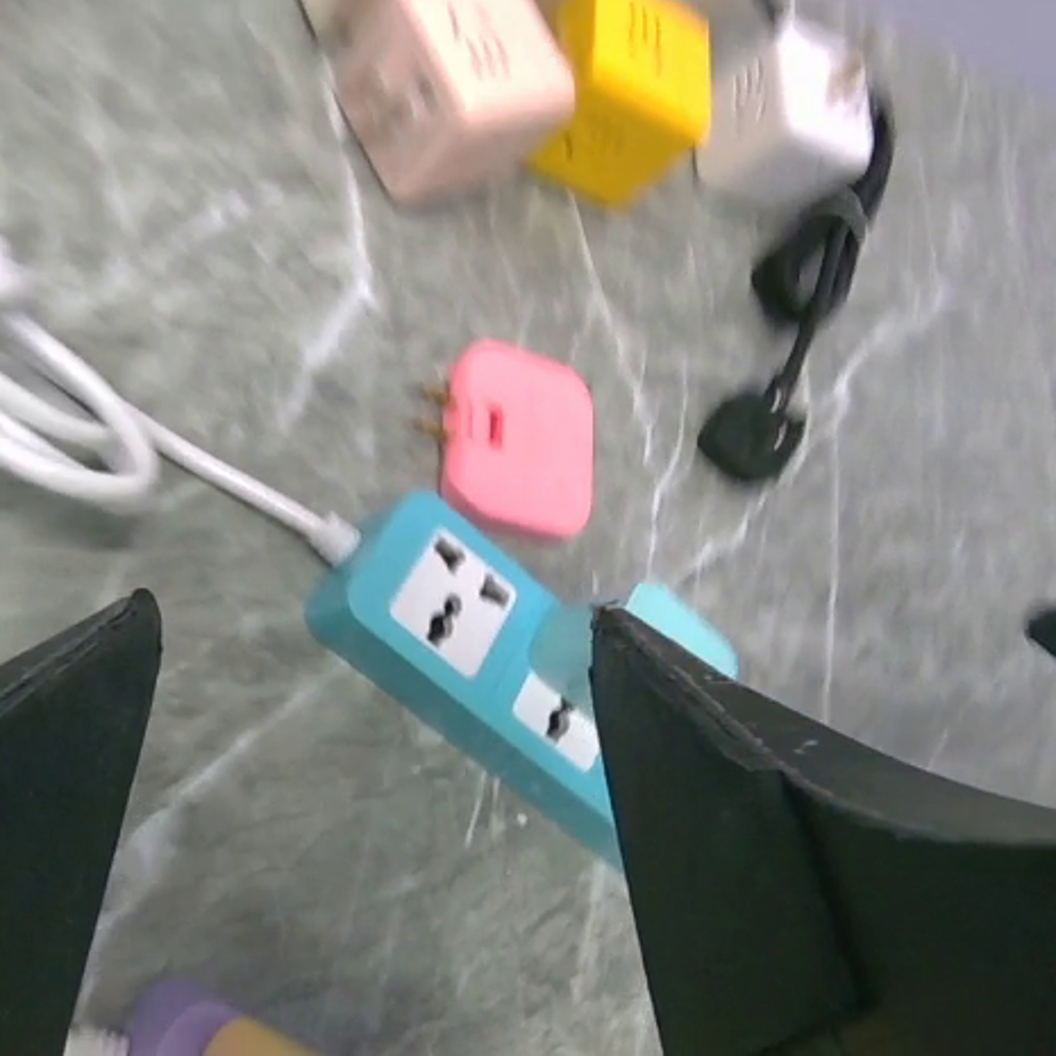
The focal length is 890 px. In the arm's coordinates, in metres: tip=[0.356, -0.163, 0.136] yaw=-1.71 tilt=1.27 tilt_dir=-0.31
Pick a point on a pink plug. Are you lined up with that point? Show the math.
Pink plug: pixel (453, 78)
Spot straight below the gripper: (177, 705)
Error right in the picture: about 0.052 m
Error up in the picture: about 0.196 m
Picture right, in the arm's axes = (cos(yaw), sin(yaw)) = (cos(-1.71), sin(-1.71)) = (-0.139, -0.990)
Picture up, in the arm's axes = (-sin(yaw), cos(yaw)) = (0.990, -0.139)
Move = error right * picture right + error up * picture up = 0.052 * (-0.139, -0.990) + 0.196 * (0.990, -0.139) = (0.187, -0.079) m
New position = tip + move = (0.356, -0.163) + (0.187, -0.079) = (0.543, -0.242) m
Length of the move = sqrt(0.187^2 + (-0.079)^2) = 0.203 m
Lined up (within 0.02 m)? 0.203 >= 0.02, so no
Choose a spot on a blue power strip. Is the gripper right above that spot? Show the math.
Blue power strip: pixel (428, 612)
Spot straight below the gripper: (177, 705)
Error right in the picture: about 0.063 m
Error up in the picture: about 0.028 m
Picture right, in the arm's axes = (cos(yaw), sin(yaw)) = (cos(-1.71), sin(-1.71)) = (-0.139, -0.990)
Picture up, in the arm's axes = (-sin(yaw), cos(yaw)) = (0.990, -0.139)
Move = error right * picture right + error up * picture up = 0.063 * (-0.139, -0.990) + 0.028 * (0.990, -0.139) = (0.019, -0.066) m
New position = tip + move = (0.356, -0.163) + (0.019, -0.066) = (0.375, -0.229) m
Length of the move = sqrt(0.019^2 + (-0.066)^2) = 0.069 m
Lined up (within 0.02 m)? 0.069 >= 0.02, so no
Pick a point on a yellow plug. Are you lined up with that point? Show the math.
Yellow plug: pixel (634, 46)
Spot straight below the gripper: (177, 705)
Error right in the picture: about 0.128 m
Error up in the picture: about 0.245 m
Picture right, in the arm's axes = (cos(yaw), sin(yaw)) = (cos(-1.71), sin(-1.71)) = (-0.139, -0.990)
Picture up, in the arm's axes = (-sin(yaw), cos(yaw)) = (0.990, -0.139)
Move = error right * picture right + error up * picture up = 0.128 * (-0.139, -0.990) + 0.245 * (0.990, -0.139) = (0.225, -0.161) m
New position = tip + move = (0.356, -0.163) + (0.225, -0.161) = (0.581, -0.324) m
Length of the move = sqrt(0.225^2 + (-0.161)^2) = 0.277 m
Lined up (within 0.02 m)? 0.277 >= 0.02, so no
